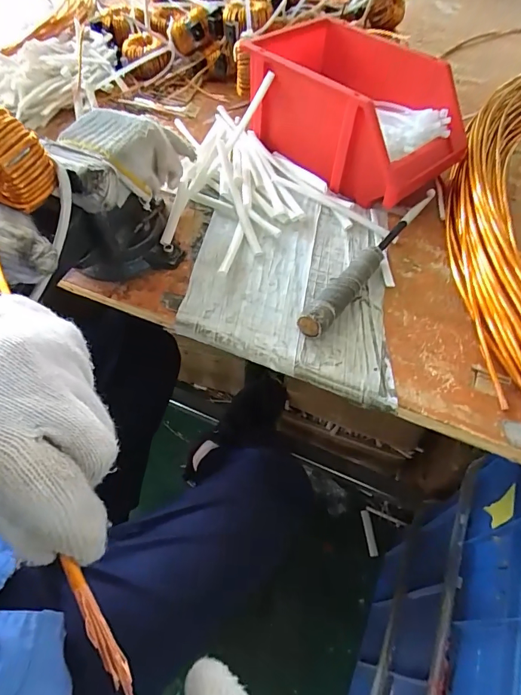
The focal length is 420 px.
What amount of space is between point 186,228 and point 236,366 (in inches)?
26.34

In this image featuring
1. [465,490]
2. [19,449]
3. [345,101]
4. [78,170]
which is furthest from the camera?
[465,490]

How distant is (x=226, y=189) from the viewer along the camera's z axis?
1.646ft

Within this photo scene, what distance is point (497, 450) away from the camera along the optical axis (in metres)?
0.346

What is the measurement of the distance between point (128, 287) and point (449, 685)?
1.823 ft

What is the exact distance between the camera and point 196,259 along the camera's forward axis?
1.506 feet

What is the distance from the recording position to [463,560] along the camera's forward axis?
21.02 inches

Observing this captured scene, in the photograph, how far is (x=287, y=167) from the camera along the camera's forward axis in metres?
0.542

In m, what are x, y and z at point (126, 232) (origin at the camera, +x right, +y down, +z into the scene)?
(-0.135, -0.115, 0.422)

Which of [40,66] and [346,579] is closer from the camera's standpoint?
[40,66]

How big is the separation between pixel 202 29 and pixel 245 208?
1.249 feet

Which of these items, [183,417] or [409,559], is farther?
[183,417]

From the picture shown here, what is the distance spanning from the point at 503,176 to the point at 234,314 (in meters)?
0.417

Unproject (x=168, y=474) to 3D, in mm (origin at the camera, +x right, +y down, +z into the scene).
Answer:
(-256, 352, 1162)

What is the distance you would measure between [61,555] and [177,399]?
915 mm

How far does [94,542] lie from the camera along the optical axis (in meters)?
0.167

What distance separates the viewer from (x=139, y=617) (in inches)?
16.18

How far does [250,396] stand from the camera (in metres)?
1.017

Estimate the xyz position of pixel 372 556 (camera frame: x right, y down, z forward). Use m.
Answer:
(0.272, 0.507, 1.018)

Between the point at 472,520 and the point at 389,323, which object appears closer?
the point at 389,323

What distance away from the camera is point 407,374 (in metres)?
0.381

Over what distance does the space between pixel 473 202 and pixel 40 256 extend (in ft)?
1.464

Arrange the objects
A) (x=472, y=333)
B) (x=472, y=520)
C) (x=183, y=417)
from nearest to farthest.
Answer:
(x=472, y=333), (x=472, y=520), (x=183, y=417)
